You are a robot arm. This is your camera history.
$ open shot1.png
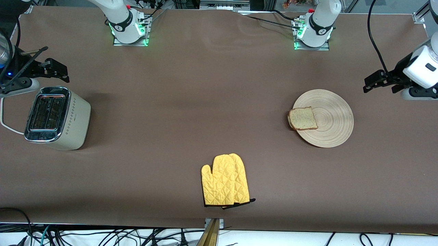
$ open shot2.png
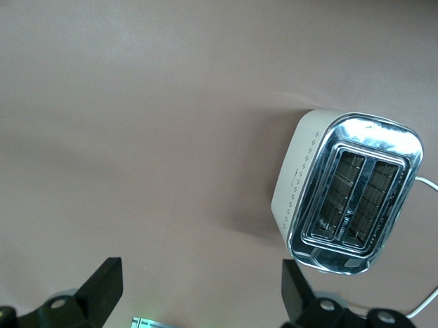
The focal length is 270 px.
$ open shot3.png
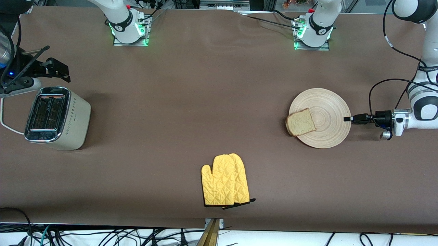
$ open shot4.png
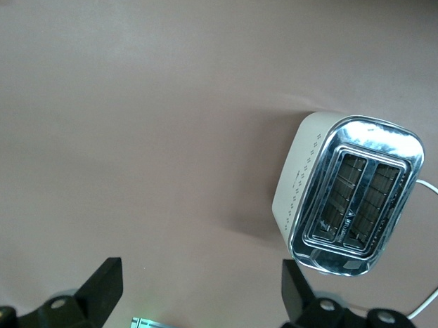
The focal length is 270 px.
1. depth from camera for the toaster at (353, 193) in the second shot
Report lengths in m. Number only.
0.400
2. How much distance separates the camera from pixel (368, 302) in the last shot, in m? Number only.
0.636
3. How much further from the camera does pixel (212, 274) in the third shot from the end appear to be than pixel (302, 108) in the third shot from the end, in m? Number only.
0.083
